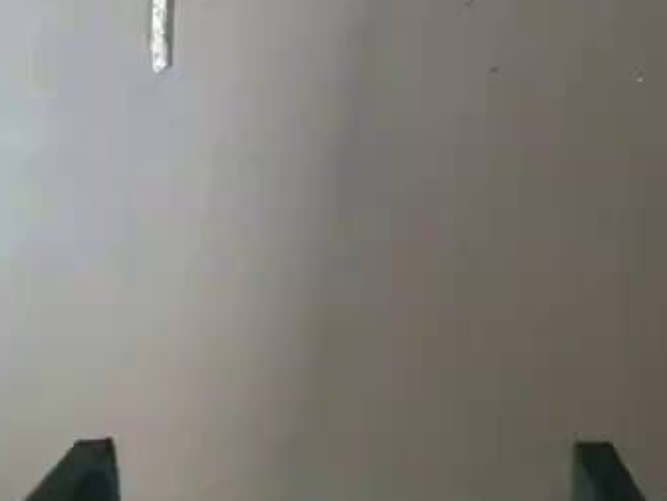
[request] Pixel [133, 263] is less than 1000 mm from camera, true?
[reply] yes
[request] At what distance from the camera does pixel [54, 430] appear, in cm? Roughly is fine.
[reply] 70 cm
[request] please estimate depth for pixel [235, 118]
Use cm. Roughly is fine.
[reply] 60 cm
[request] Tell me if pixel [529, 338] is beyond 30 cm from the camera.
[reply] yes
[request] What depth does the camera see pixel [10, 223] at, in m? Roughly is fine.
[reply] 0.64 m
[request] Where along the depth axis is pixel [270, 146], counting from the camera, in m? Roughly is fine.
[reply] 0.61 m
